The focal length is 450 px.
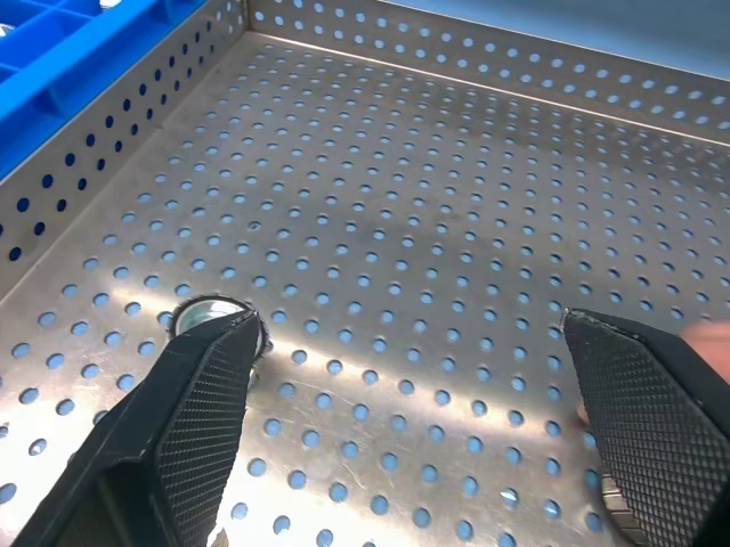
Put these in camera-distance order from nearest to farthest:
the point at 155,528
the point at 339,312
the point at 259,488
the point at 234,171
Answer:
the point at 155,528 → the point at 259,488 → the point at 339,312 → the point at 234,171

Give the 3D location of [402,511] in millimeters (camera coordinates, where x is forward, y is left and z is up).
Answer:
(180, -17, -96)

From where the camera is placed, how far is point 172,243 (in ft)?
0.796

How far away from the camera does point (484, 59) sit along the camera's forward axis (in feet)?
1.185

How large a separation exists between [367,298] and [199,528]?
6.75 inches

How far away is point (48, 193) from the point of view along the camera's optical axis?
22.5 centimetres

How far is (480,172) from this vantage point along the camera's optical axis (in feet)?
1.009

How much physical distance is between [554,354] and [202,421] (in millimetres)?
204

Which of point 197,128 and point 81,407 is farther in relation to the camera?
point 197,128

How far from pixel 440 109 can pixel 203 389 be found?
0.321m

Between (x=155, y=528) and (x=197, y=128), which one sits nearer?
(x=155, y=528)

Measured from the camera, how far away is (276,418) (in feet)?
0.639

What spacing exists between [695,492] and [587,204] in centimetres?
27.1

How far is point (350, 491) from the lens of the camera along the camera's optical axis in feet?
0.598

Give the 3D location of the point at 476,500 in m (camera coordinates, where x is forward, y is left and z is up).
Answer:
(0.186, -0.049, -0.094)

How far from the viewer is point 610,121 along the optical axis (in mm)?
360

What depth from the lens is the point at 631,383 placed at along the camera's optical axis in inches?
3.03

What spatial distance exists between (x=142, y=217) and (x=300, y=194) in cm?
9.2

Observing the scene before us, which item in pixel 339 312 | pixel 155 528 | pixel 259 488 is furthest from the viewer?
pixel 339 312

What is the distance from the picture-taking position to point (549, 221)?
0.287 meters

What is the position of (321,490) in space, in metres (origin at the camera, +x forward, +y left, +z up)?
(0.181, 0.016, -0.088)

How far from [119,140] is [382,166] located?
163 mm

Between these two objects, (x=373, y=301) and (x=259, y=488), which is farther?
(x=373, y=301)
